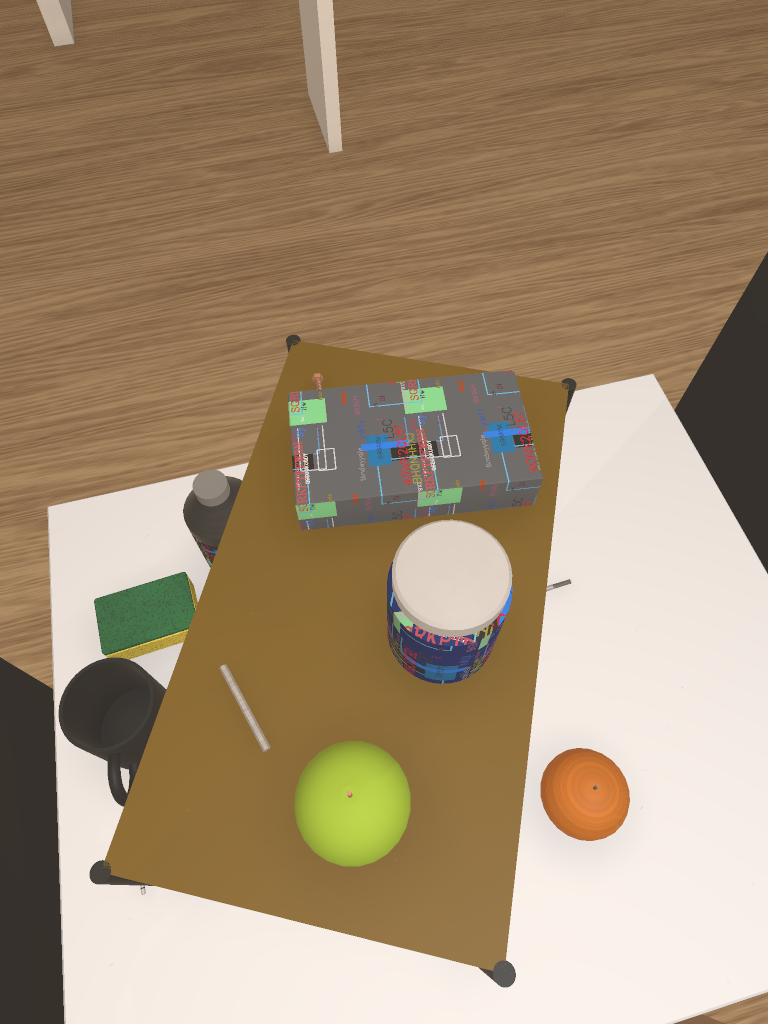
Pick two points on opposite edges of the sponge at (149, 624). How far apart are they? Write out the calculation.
Physical size ≈ 6.3 cm
Edges: (137, 586), (157, 649)
Size in the image = sqrt((157 - 137)^2 + (649 - 586)^2) = 66 px
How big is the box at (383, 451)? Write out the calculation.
Physical size ≈ 17.1 cm
Edges: (292, 461), (531, 436)
Size in the image = sqrt((531 - 292)^2 + (461 - 436)^2) = 240 px
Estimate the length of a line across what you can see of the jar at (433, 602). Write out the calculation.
Physical size ≈ 6.8 cm
Edges: (387, 602), (510, 602)
Size in the image = 510 - 387 = 123 px
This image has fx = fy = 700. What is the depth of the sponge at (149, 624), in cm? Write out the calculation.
Distance = focal length * physical size / size in the image = 700 * 6.3 / 66 = 66.8 cm
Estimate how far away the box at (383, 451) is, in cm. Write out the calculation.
Distance = focal length * physical size / size in the image = 700 * 17.1 / 240 = 49.9 cm
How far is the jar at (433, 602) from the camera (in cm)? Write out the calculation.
Distance = focal length * physical size / size in the image = 700 * 6.8 / 123 = 38.7 cm
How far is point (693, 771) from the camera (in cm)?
61.7
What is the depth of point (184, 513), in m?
0.636
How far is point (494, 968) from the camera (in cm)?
37.9
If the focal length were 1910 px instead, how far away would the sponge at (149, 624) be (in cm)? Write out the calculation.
Distance = focal length * physical size / size in the image = 1910 * 6.3 / 66 = 182.3 cm
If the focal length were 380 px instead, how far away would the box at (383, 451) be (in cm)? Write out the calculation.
Distance = focal length * physical size / size in the image = 380 * 17.1 / 240 = 27.1 cm
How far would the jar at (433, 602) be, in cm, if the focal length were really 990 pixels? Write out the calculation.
Distance = focal length * physical size / size in the image = 990 * 6.8 / 123 = 54.7 cm
